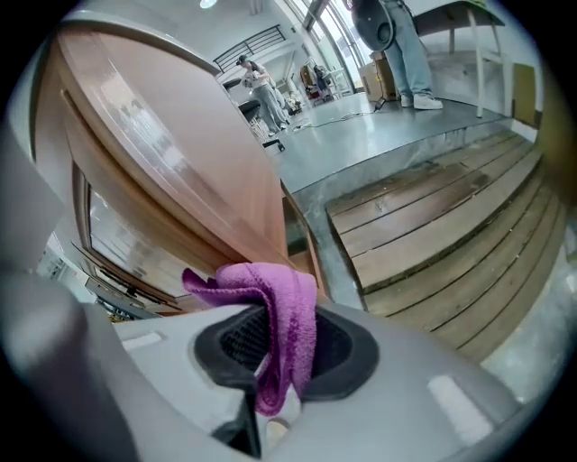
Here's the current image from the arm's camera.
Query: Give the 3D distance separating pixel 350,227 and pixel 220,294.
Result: 42.7 cm
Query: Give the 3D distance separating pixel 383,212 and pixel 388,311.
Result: 31.6 cm
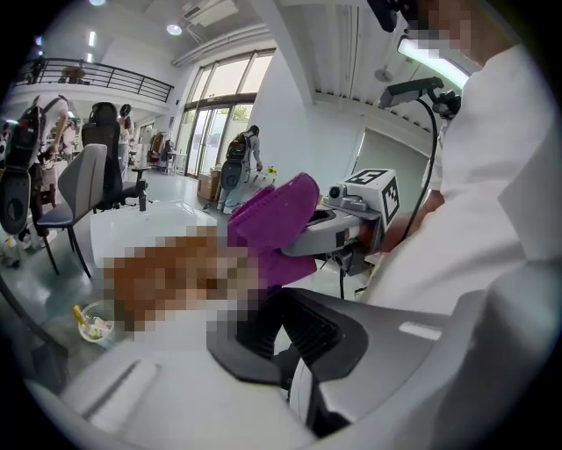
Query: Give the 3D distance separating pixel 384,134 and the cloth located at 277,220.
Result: 327.3 cm
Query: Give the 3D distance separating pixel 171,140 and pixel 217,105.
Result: 234.6 cm
